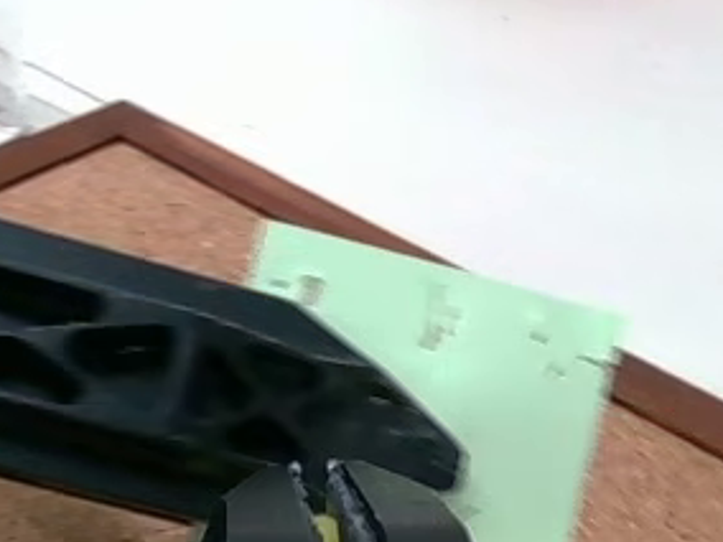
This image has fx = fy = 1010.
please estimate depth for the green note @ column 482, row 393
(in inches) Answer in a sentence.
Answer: From the lens, the green note @ column 482, row 393 is about 5.2 in away.
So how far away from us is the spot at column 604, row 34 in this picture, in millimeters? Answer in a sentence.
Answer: From the lens, the spot at column 604, row 34 is about 474 mm away.
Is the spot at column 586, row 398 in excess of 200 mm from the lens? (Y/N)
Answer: N.
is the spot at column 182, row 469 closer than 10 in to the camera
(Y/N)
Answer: Y.
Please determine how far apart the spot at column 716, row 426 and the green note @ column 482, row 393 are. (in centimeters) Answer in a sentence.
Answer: As the crow flies, the spot at column 716, row 426 to the green note @ column 482, row 393 is 12.7 cm.
